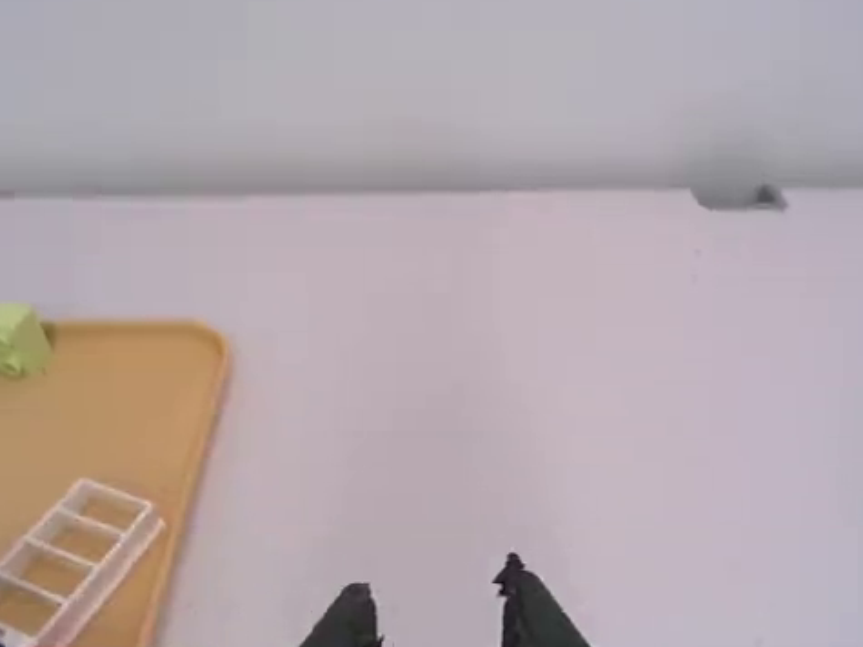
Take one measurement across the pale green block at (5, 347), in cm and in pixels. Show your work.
Actual size ≈ 3.6 cm
Edge pixels: (5, 304), (5, 373)
Size in pixels = 373 − 304 = 69 px
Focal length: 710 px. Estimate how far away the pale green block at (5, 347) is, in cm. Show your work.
Distance from the camera = focal length × actual size ÷ size in pixels = 710 × 3.6 ÷ 69 = 37.0 cm
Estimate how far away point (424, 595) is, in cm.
27.9
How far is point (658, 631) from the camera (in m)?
0.269
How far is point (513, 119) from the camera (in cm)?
53.6
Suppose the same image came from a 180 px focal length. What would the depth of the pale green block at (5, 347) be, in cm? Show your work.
Distance from the camera = focal length × actual size ÷ size in pixels = 180 × 3.6 ÷ 69 = 9.4 cm
